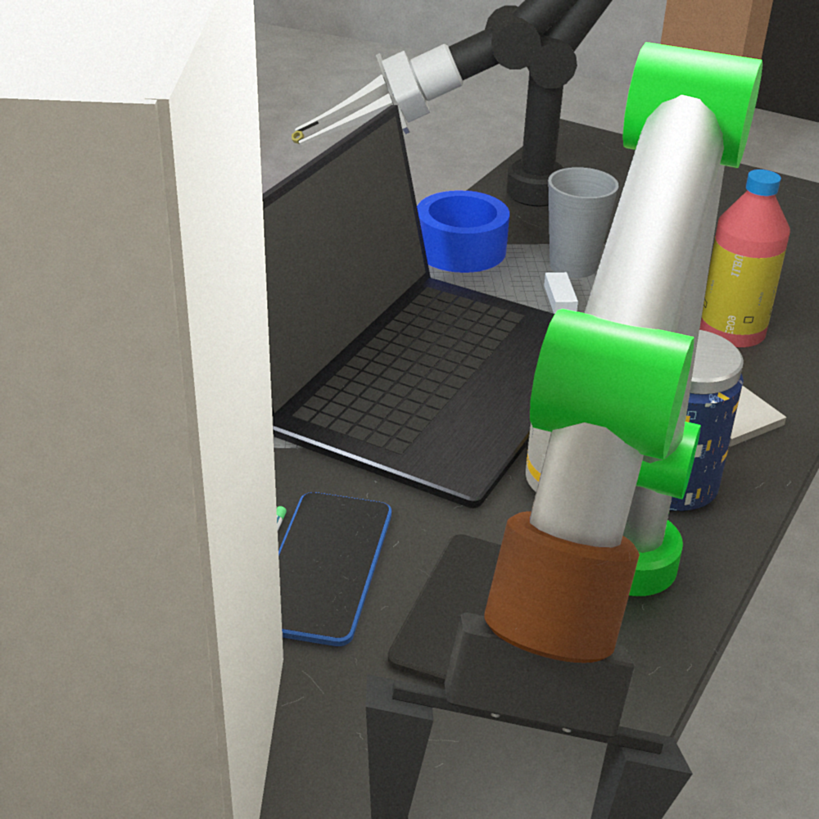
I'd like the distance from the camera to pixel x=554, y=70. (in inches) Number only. 54.9
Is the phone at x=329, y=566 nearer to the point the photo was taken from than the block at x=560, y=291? Yep.
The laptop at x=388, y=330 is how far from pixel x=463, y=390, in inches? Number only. 4.8
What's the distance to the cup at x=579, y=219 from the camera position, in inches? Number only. 51.3
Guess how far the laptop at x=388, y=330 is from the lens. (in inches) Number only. 48.6
